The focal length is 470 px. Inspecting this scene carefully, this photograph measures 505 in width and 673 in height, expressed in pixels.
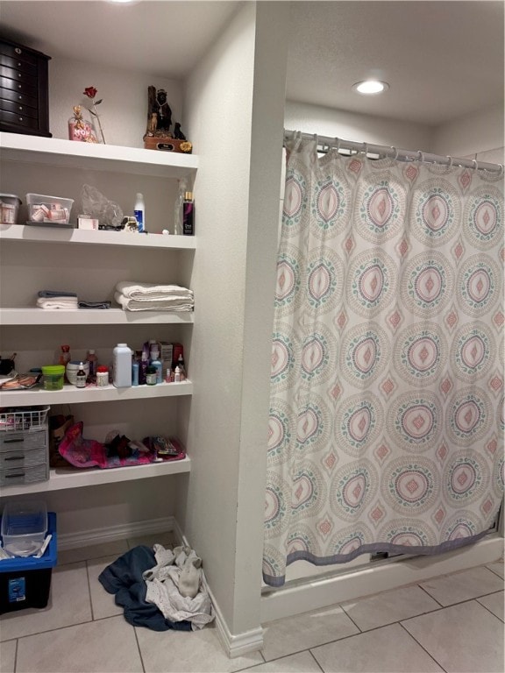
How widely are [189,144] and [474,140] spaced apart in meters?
1.67

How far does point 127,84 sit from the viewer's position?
2.21 meters

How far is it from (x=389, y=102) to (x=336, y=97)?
1.04 feet

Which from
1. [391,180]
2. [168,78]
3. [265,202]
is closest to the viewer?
[265,202]

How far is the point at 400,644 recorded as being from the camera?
6.14ft

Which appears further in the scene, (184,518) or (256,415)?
(184,518)

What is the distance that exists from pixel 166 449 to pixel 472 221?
5.71 ft

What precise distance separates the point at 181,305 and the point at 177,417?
0.68m

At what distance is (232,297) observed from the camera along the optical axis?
1.71 m

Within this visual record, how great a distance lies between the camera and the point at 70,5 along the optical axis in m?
1.65

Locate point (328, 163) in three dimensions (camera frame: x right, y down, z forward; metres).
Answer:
(0.28, -0.65, 1.77)

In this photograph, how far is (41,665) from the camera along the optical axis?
1693mm

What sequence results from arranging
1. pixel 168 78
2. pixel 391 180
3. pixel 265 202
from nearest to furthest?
1. pixel 265 202
2. pixel 391 180
3. pixel 168 78

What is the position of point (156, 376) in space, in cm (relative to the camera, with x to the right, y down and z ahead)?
(-44, 18, 219)

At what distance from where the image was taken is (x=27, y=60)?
1860mm

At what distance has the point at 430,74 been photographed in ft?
7.21

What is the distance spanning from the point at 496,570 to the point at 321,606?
1011 millimetres

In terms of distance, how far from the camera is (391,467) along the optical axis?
2.09 metres

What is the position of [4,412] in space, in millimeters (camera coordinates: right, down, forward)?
(-1046, 320, 2004)

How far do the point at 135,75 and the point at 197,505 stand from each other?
201 centimetres

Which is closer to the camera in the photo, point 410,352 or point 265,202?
point 265,202

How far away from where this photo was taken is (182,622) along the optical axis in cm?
189

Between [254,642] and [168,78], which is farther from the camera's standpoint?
[168,78]
